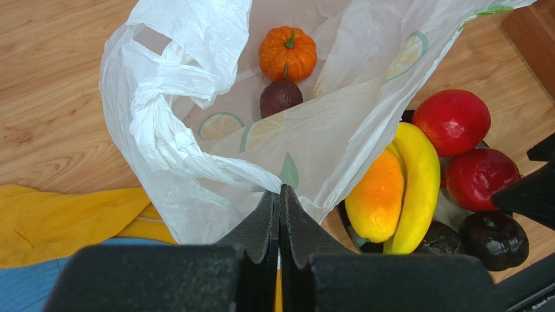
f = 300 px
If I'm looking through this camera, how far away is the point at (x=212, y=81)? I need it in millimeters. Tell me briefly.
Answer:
About 149 mm from the camera.
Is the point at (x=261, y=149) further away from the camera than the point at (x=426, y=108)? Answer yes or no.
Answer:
No
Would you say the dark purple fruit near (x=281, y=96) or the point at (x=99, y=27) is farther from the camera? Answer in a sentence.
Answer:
It would be the point at (x=99, y=27).
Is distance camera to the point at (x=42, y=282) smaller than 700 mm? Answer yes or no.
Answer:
Yes
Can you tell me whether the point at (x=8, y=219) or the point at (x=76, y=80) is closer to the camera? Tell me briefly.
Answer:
The point at (x=8, y=219), by the look of it.
